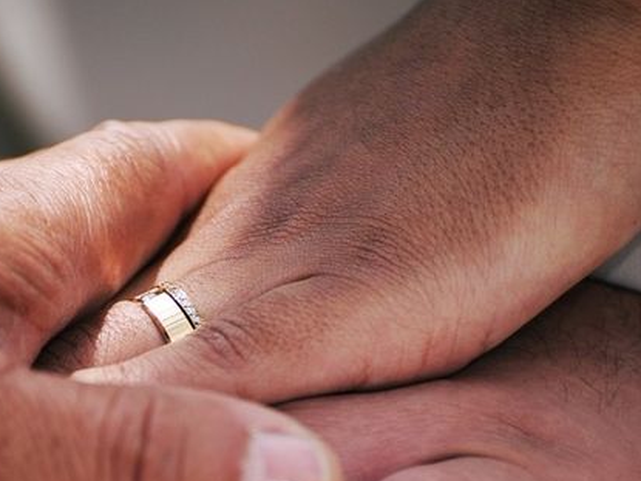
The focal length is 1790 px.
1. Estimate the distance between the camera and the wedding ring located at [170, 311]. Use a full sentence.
The range from the camera to the wedding ring located at [170, 311] is 33.3 cm.
